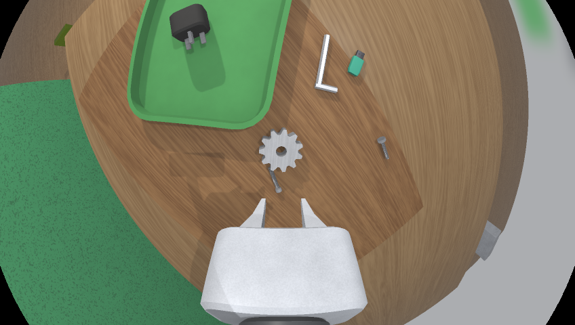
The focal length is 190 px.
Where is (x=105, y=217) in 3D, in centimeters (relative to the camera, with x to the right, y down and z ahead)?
(-49.1, 14.9, 32.9)

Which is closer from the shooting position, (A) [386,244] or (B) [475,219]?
(A) [386,244]

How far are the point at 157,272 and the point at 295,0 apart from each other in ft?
2.438

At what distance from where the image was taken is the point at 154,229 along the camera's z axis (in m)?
0.293

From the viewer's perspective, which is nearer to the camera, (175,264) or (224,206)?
(224,206)

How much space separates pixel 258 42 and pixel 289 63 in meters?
0.052

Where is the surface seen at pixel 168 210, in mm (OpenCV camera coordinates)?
(-210, 84, 282)

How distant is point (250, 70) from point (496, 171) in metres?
0.832

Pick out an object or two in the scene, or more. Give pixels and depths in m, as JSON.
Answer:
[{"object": "hex key", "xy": [322, 68], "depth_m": 0.233}, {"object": "plug", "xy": [356, 63], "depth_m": 0.233}, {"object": "bolt", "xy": [274, 180], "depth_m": 0.278}, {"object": "tray", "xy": [209, 67], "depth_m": 0.219}, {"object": "gear", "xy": [283, 156], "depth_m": 0.254}]

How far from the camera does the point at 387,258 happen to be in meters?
0.394

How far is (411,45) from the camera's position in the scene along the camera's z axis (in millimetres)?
237

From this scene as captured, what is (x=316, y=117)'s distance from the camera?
0.262 metres

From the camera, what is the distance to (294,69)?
237 mm

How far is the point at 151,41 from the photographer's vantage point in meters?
0.190

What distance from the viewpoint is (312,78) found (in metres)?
0.243

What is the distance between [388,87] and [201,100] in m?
0.282

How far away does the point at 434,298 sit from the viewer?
2.123 feet

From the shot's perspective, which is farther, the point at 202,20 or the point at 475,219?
the point at 475,219
